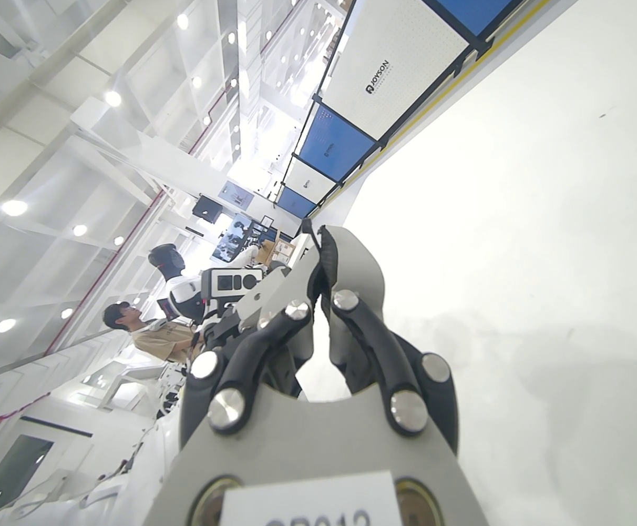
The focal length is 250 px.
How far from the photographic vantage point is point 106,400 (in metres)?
4.86

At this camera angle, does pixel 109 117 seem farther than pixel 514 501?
Yes

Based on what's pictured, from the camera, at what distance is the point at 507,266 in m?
0.19

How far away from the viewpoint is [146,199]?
577.2 centimetres

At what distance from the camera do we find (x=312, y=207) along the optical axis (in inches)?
212.43

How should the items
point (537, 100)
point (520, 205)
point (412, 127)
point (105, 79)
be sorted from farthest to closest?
point (105, 79), point (412, 127), point (537, 100), point (520, 205)

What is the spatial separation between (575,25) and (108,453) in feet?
22.03

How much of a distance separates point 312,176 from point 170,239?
424.0 centimetres

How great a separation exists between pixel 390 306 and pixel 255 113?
6.86 meters

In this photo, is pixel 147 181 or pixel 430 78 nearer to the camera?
pixel 430 78

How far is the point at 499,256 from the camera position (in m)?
0.20

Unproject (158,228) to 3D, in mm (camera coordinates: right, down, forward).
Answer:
(-4022, -914, 6067)

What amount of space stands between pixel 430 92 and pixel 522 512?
2869mm

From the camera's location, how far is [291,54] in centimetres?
536.1

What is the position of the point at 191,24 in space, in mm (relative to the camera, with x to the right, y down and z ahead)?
(-2372, -4462, 4179)

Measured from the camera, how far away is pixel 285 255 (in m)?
1.81

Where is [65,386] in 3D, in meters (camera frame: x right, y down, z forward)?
(-4.997, 2.441, 4.982)

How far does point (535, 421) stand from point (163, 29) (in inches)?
239.80

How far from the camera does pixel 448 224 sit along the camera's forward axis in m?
0.28

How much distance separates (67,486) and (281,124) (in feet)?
25.81

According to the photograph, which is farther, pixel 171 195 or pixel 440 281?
pixel 171 195

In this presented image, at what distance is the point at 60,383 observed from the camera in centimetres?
490.2

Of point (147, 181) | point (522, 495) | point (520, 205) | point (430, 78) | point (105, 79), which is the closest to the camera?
point (522, 495)
